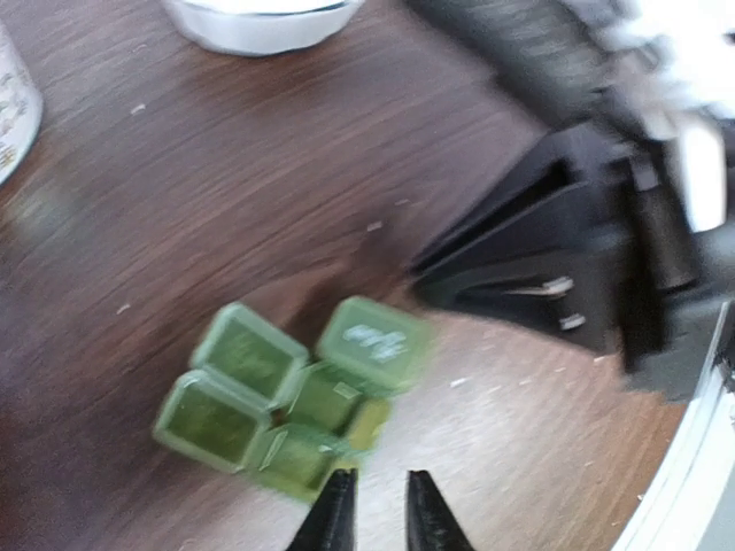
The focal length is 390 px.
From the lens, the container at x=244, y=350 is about 0.138 meters away.
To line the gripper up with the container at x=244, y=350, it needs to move 0.052 meters left.
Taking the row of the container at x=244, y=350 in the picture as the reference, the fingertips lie below it.
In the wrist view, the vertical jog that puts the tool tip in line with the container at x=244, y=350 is 0.008 meters up.
